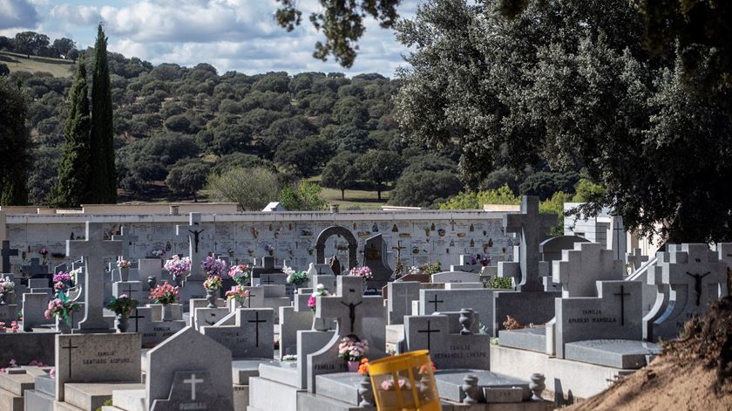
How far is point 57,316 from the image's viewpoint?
60.4 feet

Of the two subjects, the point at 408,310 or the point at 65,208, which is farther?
the point at 65,208

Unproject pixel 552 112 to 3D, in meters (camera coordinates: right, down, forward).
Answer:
(3.42, -1.70, 23.20)

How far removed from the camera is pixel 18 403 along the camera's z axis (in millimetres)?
16062

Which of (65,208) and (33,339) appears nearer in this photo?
(33,339)

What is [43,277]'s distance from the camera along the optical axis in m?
29.8

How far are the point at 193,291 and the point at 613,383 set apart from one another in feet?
59.4

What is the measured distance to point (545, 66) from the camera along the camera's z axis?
2309 centimetres

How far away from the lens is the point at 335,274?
95.5 feet

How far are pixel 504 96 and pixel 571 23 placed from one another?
6.24ft

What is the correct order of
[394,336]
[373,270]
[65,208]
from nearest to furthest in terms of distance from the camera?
[394,336]
[373,270]
[65,208]

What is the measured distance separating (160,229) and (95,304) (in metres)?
19.3

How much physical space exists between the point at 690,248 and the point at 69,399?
303 inches

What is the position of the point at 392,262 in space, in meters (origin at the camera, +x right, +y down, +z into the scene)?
(0.75, 1.60, 35.84)

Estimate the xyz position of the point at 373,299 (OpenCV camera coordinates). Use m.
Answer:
(0.08, 1.05, 14.14)

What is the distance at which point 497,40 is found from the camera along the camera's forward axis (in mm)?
24906

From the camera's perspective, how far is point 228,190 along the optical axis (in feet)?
222

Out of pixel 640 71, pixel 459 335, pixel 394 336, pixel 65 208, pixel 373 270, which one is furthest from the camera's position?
pixel 65 208

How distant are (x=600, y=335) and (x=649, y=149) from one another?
7.73m

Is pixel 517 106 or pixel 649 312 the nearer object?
pixel 649 312

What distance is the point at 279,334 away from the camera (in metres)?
18.7

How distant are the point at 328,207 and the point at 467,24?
148ft

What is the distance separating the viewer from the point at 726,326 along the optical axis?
33.0 ft
